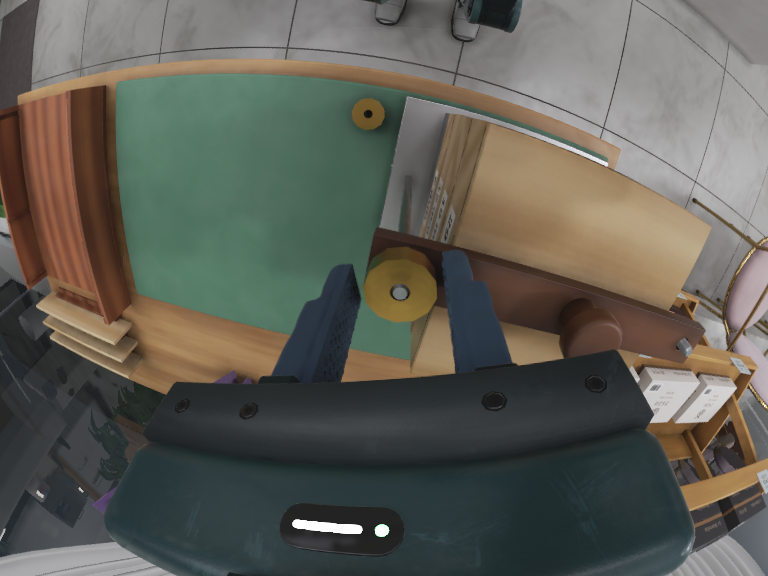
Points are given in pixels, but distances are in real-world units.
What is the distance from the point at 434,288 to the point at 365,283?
1.14 inches

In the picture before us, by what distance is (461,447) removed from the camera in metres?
0.050

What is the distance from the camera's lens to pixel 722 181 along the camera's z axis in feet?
3.104

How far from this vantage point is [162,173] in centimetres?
34.5

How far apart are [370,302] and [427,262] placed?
0.099 feet

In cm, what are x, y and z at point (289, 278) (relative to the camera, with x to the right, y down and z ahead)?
(-12.0, -1.2, 41.1)

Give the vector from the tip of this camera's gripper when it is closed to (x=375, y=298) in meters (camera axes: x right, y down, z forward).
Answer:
(-0.011, 0.010, -0.009)

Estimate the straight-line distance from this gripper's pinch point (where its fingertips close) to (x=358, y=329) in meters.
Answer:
0.302

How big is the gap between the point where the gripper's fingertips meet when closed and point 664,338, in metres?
0.172

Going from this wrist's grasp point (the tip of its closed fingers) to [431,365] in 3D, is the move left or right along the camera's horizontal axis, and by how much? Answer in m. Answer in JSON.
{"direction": "right", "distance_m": 0.022}

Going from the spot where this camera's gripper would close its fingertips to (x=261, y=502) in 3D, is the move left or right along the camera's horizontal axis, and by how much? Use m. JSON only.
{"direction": "left", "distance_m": 0.028}

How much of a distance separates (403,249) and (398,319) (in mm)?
31

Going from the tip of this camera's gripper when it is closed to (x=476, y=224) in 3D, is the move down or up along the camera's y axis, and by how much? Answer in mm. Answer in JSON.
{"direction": "up", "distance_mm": 24}

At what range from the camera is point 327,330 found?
0.356 ft

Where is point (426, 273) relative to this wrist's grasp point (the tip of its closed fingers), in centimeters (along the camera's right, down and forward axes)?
(1.0, 0.0, -1.8)

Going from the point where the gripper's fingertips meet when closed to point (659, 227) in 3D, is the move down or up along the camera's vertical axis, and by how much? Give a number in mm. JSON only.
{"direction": "up", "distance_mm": 27}

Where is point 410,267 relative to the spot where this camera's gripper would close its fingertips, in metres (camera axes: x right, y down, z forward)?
(0.003, -0.003, -0.018)

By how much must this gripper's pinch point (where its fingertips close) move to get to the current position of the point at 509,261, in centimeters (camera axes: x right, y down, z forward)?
(5.4, -0.8, 0.2)

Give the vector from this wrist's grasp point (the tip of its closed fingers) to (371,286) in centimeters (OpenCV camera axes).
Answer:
(-1.3, 0.5, -1.2)

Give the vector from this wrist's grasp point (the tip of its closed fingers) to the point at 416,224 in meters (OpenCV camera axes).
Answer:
(0.027, -0.063, 0.198)
